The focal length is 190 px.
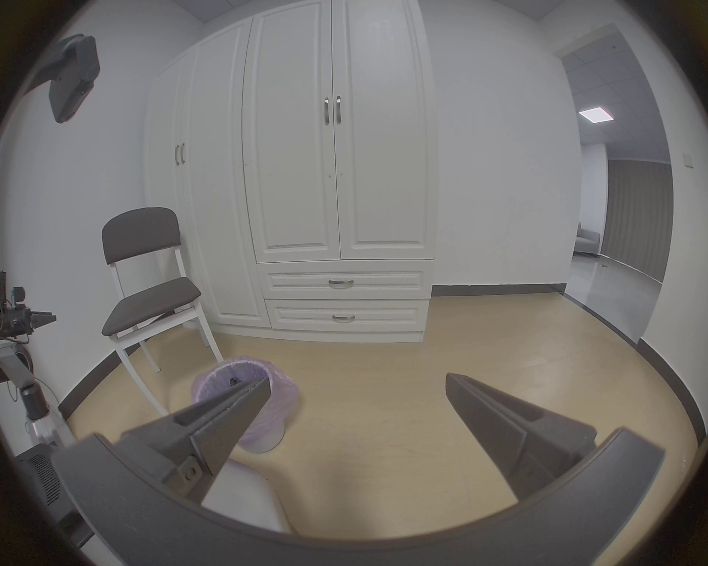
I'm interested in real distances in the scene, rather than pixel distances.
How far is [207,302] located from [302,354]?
2.133ft

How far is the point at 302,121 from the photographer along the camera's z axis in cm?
59.0

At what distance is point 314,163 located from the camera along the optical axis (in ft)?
2.156

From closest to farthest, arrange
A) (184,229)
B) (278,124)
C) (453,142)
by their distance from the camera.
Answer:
(278,124) → (184,229) → (453,142)

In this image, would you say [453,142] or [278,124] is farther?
[453,142]

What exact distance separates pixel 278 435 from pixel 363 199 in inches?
34.59

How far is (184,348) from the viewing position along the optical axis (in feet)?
2.881

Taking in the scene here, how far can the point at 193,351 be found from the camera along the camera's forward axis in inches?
33.93

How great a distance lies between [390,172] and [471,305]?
1.126 meters

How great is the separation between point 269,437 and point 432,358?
0.741 meters

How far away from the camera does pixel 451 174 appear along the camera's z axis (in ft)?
3.575

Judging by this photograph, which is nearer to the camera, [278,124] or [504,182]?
[278,124]

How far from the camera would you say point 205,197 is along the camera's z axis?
71.8cm

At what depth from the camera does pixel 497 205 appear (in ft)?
3.701

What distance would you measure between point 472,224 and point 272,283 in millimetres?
1350

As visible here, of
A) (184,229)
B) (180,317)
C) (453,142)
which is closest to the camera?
(180,317)

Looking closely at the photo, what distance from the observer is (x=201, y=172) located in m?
0.672

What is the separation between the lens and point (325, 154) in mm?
642

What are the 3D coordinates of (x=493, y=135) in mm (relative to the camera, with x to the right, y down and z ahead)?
(970, -1032, 932)

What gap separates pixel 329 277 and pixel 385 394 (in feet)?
1.756

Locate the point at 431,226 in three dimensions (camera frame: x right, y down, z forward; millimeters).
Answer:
(308, -230, 717)

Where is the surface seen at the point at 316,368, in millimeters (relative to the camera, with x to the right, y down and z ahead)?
(-173, 385, 816)
